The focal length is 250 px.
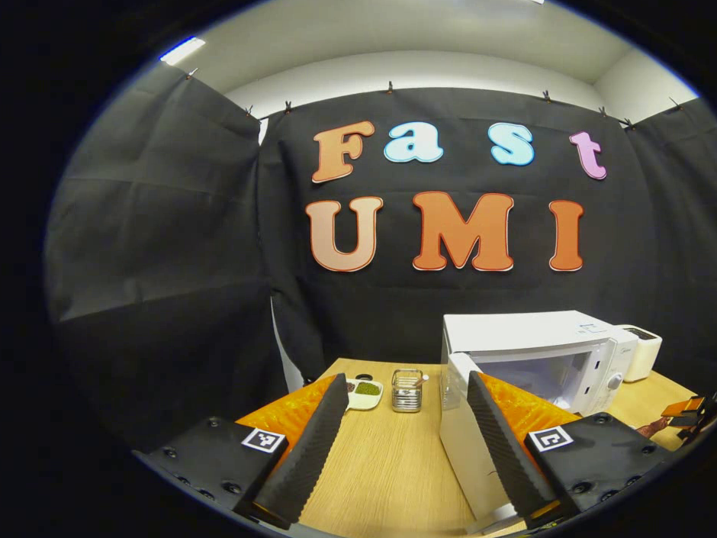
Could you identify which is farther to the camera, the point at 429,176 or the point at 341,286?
the point at 341,286

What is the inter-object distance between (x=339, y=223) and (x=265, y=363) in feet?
2.426

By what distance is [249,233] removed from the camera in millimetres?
1013

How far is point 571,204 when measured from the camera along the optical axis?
65.1cm

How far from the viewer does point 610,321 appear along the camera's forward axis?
0.586 m

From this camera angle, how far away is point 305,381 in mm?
1119

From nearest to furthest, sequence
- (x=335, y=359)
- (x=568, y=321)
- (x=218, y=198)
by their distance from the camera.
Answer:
(x=568, y=321), (x=218, y=198), (x=335, y=359)

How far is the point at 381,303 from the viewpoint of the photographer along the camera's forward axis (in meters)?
0.901

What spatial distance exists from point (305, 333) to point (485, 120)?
1.342 metres

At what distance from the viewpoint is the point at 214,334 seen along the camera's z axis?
0.729 m

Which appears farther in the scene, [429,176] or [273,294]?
[273,294]

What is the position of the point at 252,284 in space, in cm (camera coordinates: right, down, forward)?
(-45.7, 7.0, 97.2)

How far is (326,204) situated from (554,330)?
91.8 cm

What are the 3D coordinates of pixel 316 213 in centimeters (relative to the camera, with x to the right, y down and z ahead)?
(-18.1, -25.9, 97.9)

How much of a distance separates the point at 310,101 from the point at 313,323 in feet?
4.210

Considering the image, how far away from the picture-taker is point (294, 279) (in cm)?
108.2

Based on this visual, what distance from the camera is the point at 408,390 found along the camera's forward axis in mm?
554

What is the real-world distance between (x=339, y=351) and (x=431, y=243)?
0.663 metres

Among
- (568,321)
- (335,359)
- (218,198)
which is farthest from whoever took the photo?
(335,359)

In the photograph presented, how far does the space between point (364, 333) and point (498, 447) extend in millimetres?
900

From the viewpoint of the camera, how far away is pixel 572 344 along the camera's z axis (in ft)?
0.972

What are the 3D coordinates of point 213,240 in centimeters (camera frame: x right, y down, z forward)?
(-56.4, -12.2, 82.1)

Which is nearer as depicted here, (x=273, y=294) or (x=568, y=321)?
(x=568, y=321)
